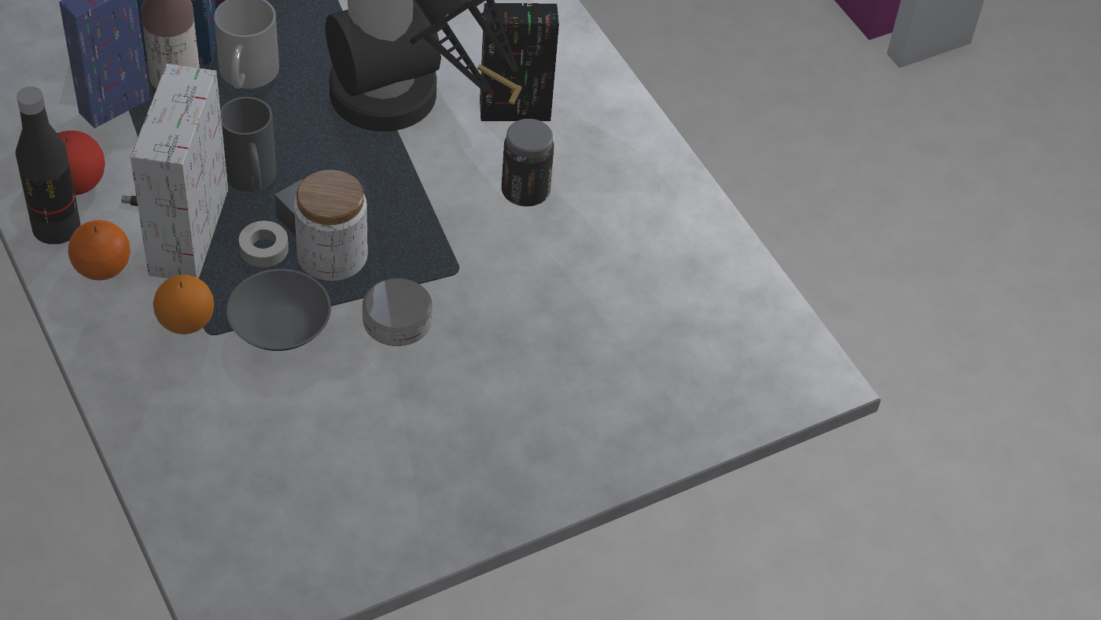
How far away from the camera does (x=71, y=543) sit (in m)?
3.217

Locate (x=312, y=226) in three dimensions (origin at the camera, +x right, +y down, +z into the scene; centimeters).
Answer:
(-28.7, -10.0, 234.9)

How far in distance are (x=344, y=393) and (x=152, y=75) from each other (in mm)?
560

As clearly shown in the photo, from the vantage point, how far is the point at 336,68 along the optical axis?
2.585m

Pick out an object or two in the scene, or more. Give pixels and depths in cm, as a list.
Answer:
- bowl (278, 309): 238.8 cm
- jar (331, 225): 234.7 cm

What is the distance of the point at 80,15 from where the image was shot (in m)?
2.417

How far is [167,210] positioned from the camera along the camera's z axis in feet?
7.588

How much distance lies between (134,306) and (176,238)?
0.346ft

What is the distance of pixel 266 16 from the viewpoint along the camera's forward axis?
2.620 m

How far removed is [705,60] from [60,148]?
76.77 inches

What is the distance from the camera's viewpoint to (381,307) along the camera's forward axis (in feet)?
7.752

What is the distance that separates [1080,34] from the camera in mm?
4157

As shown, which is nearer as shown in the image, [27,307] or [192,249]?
[192,249]

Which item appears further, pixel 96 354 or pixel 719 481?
pixel 719 481

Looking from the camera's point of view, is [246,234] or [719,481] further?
[719,481]

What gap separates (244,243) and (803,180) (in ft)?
5.465

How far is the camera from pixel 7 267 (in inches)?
140.82

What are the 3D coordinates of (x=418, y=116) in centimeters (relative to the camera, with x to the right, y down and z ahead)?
(-17.5, -25.8, 259.5)
